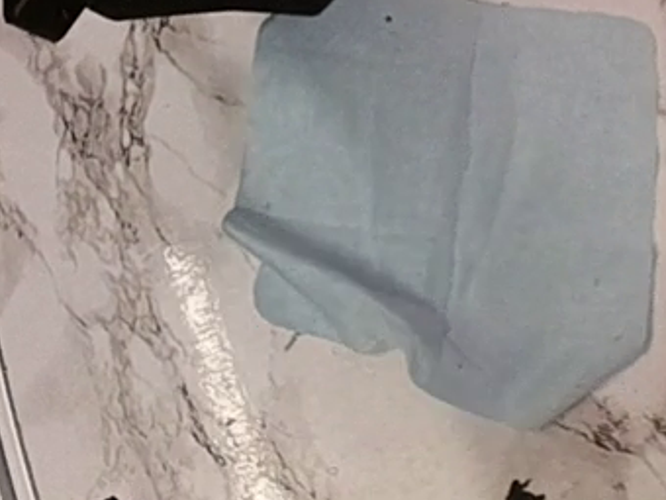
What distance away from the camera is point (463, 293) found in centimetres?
20.3

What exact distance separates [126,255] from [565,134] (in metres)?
0.15

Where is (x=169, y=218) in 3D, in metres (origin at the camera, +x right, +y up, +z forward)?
(-0.057, 0.011, 0.231)

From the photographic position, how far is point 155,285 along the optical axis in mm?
228

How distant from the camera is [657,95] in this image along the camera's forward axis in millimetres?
200

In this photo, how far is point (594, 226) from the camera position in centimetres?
19.7

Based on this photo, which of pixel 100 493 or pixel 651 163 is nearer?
pixel 651 163

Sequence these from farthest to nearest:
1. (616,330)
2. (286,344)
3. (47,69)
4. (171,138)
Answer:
(47,69)
(171,138)
(286,344)
(616,330)

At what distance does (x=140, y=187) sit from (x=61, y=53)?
0.08 metres

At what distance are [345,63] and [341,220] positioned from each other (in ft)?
0.18

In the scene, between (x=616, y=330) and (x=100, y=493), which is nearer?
(x=616, y=330)

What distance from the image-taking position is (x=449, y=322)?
0.663 ft

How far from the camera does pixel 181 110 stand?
0.24 metres

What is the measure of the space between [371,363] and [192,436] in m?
0.06

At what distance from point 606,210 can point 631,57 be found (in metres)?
0.05

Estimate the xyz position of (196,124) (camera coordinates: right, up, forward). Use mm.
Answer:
(-49, 45, 237)

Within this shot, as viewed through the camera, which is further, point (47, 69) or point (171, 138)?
point (47, 69)

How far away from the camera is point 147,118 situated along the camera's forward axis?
0.24m

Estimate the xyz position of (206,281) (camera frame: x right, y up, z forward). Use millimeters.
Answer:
(-42, -11, 223)

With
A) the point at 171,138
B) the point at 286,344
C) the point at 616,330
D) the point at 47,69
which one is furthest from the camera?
the point at 47,69

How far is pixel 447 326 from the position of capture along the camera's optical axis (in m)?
0.20

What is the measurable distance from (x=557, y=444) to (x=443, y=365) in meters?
0.04

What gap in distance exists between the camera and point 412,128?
216 mm
